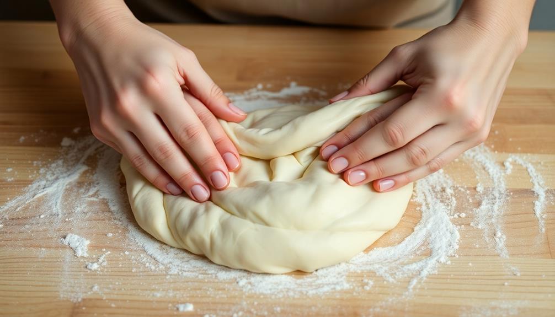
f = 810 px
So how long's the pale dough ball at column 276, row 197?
Approximately 8.3 inches.
